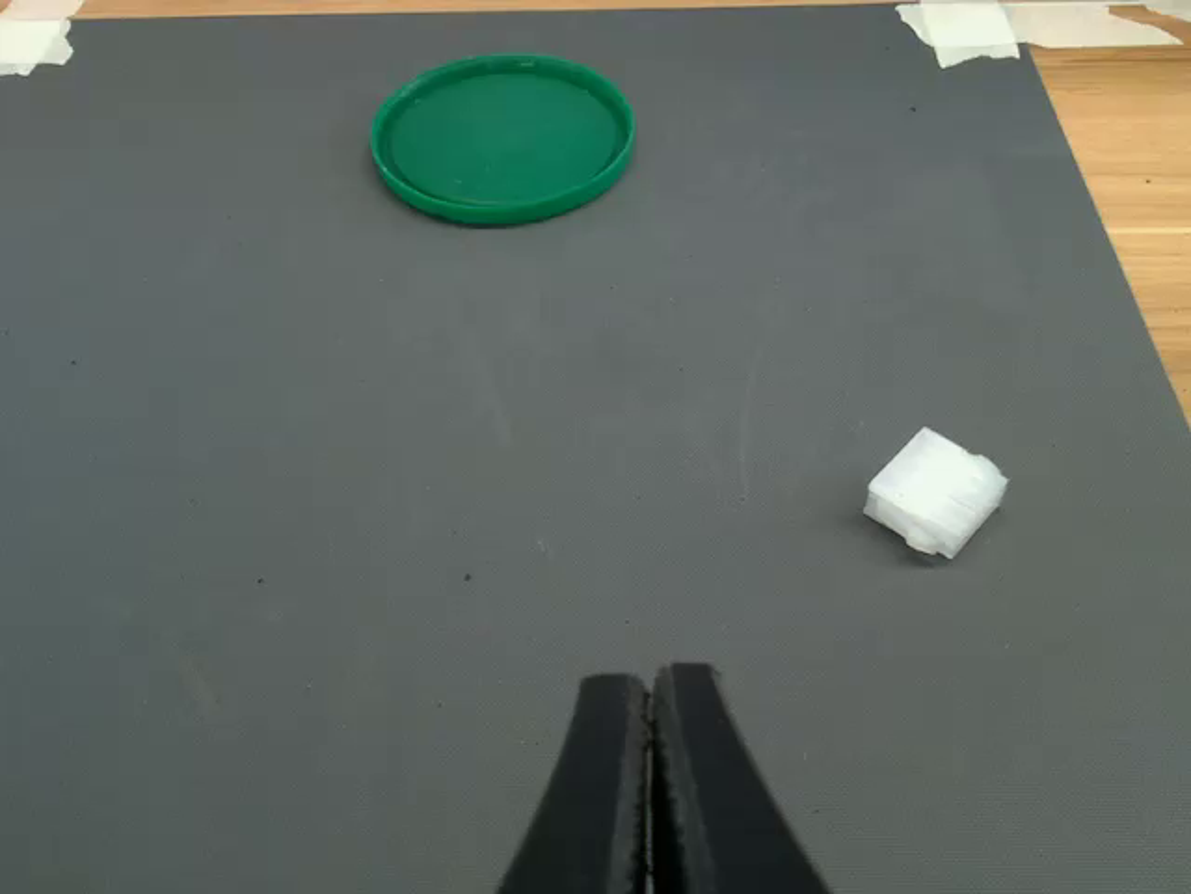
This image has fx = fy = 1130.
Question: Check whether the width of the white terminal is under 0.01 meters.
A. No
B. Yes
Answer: A. No

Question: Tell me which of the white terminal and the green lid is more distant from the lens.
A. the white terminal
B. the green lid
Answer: B. the green lid

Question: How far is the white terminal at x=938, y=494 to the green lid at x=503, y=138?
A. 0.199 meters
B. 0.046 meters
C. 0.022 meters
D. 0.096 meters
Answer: A. 0.199 meters

